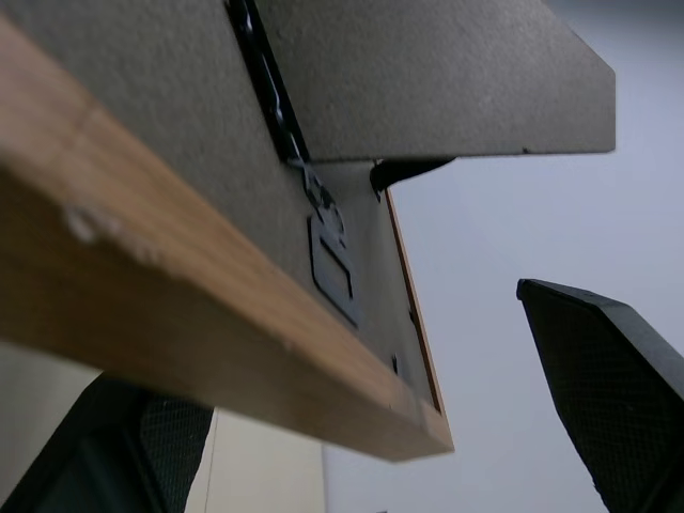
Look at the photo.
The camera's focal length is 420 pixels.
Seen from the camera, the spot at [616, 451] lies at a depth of 6.9 centimeters.
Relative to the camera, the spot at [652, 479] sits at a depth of 6.3 centimeters.
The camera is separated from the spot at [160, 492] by 6.4 centimeters.
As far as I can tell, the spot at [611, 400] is 6.9 centimeters from the camera.
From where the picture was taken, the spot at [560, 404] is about 8.5 centimeters away.
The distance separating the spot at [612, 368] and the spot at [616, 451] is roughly 1.4 centimeters.
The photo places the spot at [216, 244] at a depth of 6.5 centimeters.
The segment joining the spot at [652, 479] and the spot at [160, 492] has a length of 7.5 centimeters.
